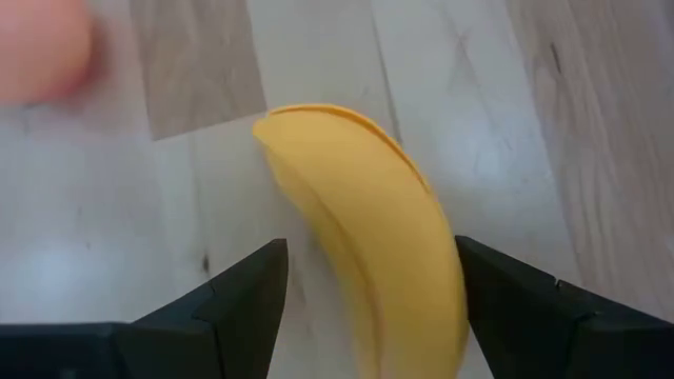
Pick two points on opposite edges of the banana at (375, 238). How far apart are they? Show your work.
Physical span ≈ 3.5 cm
Edge pixels: (329, 259), (441, 210)
Apparent span = √((441 - 329)² + (259 - 210)²) = 122 px
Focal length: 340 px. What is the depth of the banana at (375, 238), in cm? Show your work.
Depth = focal length × physical span / apparent span = 340 × 3.5 / 122 = 9.8 cm
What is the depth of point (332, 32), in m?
0.12
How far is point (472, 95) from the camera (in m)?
0.11
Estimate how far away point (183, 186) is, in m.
0.12
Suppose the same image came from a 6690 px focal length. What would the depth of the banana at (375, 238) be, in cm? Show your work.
Depth = focal length × physical span / apparent span = 6690 × 3.5 / 122 = 191.9 cm
